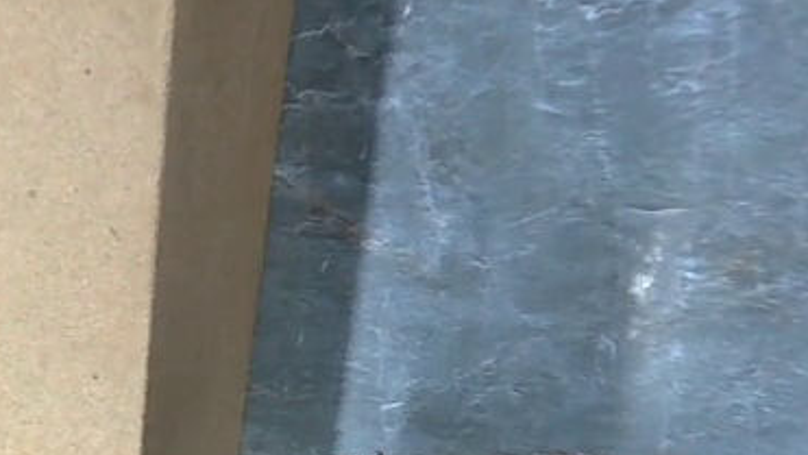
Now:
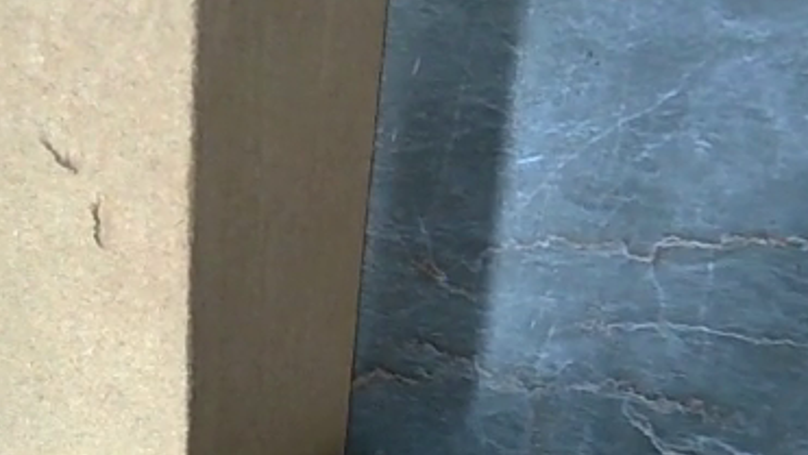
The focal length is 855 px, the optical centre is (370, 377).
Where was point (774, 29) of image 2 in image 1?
[553, 321]
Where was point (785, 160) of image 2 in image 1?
[570, 404]
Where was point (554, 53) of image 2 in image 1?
[404, 333]
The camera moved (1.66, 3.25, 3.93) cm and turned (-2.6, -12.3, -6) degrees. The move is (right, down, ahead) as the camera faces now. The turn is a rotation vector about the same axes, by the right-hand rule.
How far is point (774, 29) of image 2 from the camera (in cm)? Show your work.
Same point in image 1: (553, 321)
Lens distortion: small
Corrected for the turn = (553, 321) rotated by (2.6, 12.3, 6) degrees = (766, 307)
Disparity in y = 307 − 29 = 278 px
Pixels from centre = 307 − 377 = -70 px
Depth = (focal length × move down − pixels from centre × move ahead) ÷ disparity = (855 × 3.25 − (-70) × 3.93) ÷ 278 = (2778.75 − (-275.1)) ÷ 278 = 3053.85 ÷ 278 = 11.0 cm
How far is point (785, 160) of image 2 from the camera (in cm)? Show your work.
Same point in image 1: (570, 404)
Lens distortion: small
Corrected for the turn = (570, 404) rotated by (2.6, 12.3, 6) degrees = (774, 398)
Disparity in y = 398 − 160 = 238 px
Pixels from centre = 398 − 377 = 21 px
Depth = (focal length × move down − pixels from centre × move ahead) ÷ disparity = (855 × 3.25 − 21 × 3.93) ÷ 238 = (2778.75 − 82.53) ÷ 238 = 2696.22 ÷ 238 = 11.3 cm
